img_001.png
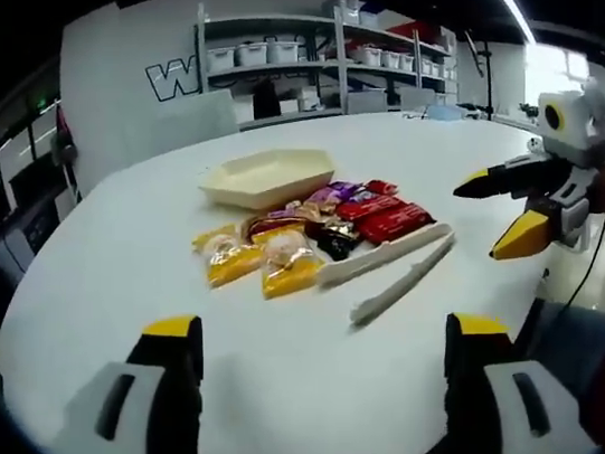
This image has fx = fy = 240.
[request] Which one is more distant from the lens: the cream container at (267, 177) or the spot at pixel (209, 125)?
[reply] The spot at pixel (209, 125).
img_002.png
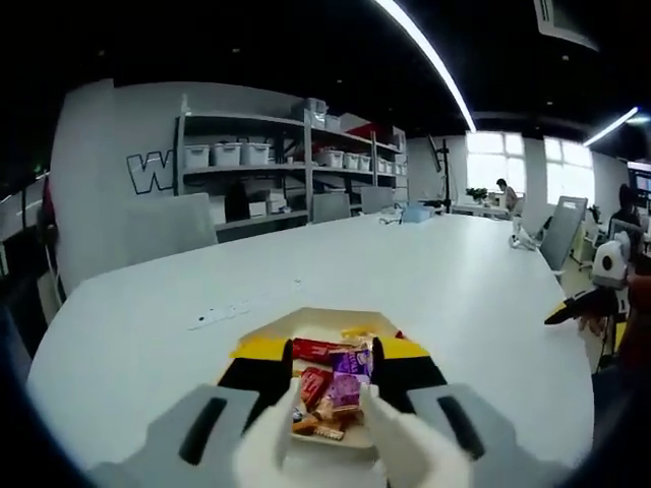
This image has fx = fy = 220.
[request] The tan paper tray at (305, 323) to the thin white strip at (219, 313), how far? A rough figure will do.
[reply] 17 centimeters.
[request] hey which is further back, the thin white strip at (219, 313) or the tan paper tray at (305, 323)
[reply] The thin white strip.
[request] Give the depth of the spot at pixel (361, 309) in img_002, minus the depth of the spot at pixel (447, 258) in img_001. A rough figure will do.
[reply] 17 centimeters.
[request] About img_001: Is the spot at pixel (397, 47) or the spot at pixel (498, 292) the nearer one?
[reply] The spot at pixel (498, 292).
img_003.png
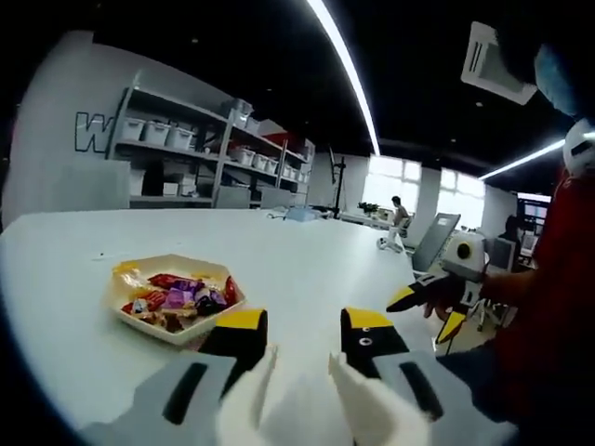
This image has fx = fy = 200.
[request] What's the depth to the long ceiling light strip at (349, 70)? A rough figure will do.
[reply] 176 centimeters.
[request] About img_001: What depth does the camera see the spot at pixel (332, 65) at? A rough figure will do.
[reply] 212 centimeters.
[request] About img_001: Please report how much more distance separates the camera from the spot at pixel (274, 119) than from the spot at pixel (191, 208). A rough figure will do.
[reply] 187 centimeters.
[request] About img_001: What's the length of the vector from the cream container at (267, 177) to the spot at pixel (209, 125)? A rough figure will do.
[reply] 90 centimeters.
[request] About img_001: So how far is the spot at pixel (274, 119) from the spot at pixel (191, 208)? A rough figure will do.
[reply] 215 centimeters.
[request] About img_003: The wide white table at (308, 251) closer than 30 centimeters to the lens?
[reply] No.
